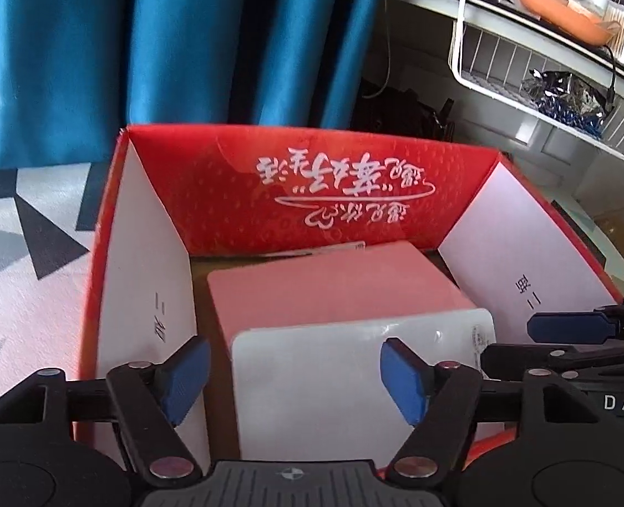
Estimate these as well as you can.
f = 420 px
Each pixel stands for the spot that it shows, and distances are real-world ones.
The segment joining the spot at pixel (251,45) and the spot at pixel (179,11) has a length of 10.0 centimeters.
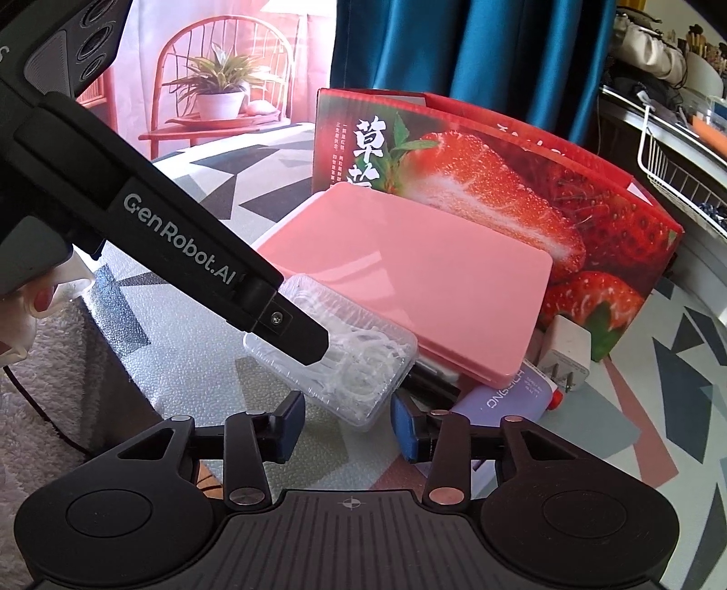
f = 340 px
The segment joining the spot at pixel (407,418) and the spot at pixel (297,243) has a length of 14.9 centimeters.
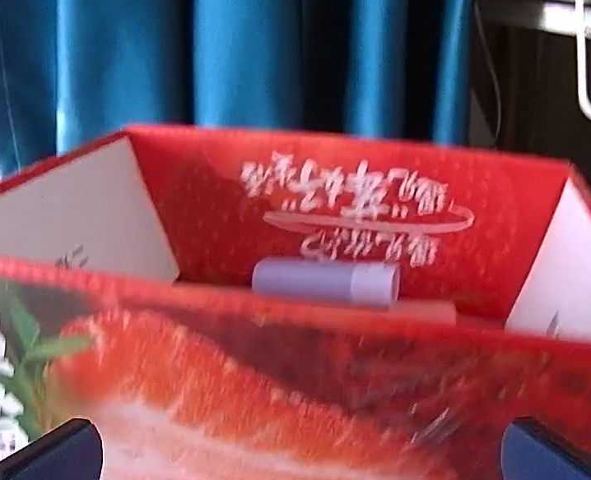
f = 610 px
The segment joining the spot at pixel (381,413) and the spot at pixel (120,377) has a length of 9.0 centimeters.
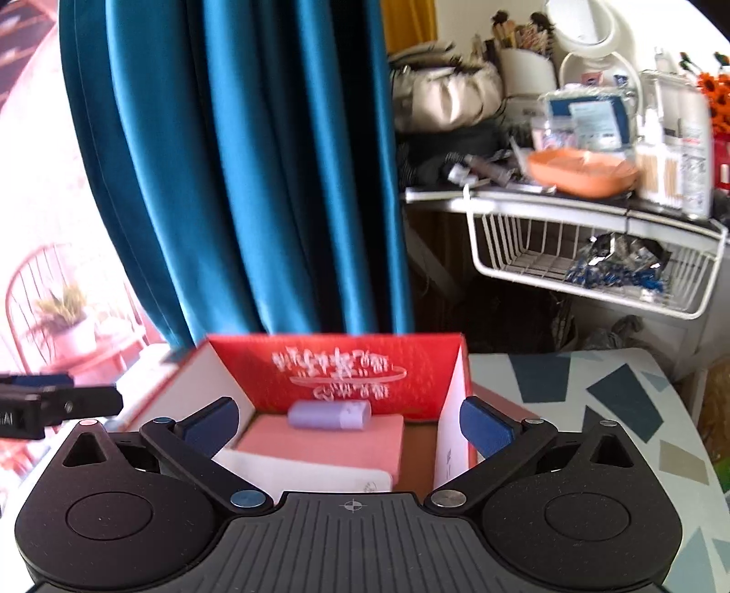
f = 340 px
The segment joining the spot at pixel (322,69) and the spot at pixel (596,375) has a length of 56.6 centimeters.
